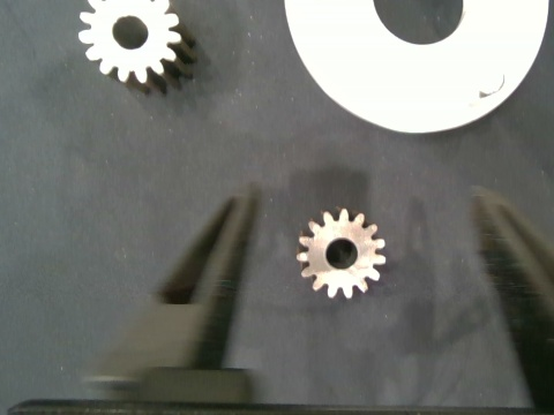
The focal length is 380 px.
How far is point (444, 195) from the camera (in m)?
0.205
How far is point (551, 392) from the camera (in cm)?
7.9
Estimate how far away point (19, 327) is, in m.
0.187
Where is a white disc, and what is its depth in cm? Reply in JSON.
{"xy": [418, 88], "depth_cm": 19.1}
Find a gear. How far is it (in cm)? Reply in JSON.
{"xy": [341, 257], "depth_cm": 19.1}
